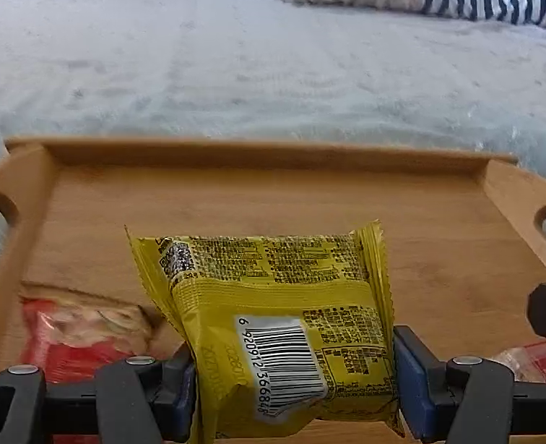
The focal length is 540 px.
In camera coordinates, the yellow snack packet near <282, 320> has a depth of 13.4 centimeters.
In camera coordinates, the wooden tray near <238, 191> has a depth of 33.8 centimeters.
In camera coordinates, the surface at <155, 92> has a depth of 47.5 centimeters.
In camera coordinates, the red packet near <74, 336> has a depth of 17.5 centimeters.
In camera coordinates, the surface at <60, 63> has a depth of 55.8 centimeters.
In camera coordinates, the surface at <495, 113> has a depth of 46.0 centimeters.
